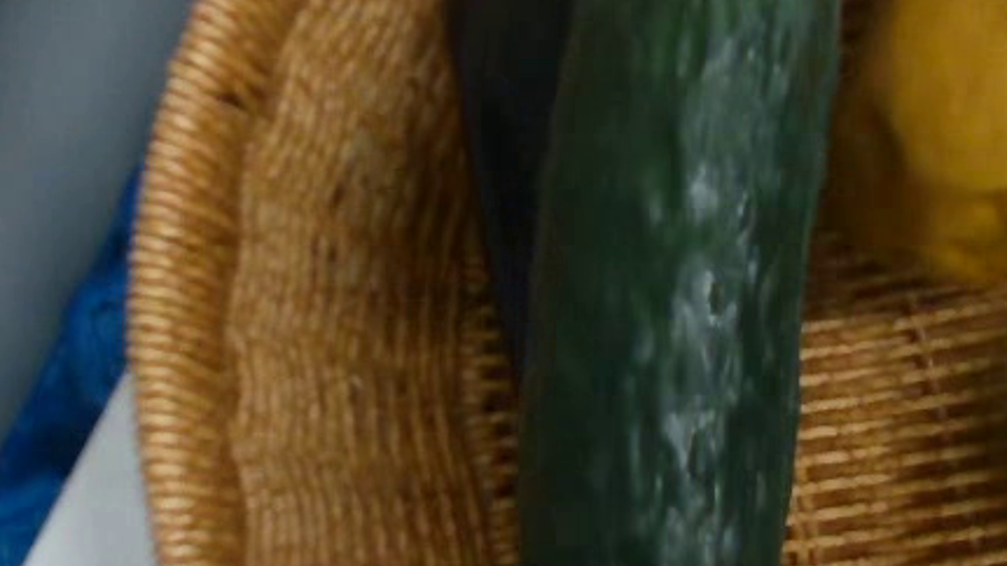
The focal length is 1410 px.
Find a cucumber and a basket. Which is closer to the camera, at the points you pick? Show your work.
Cucumber: at (699, 68), depth ≈ 15.1 cm
Basket: at (325, 412), depth ≈ 27.2 cm
Comparison: 15.1 < 27.2
Closer: cucumber
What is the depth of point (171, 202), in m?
0.24
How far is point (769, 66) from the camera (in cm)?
15.3
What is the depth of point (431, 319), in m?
0.28
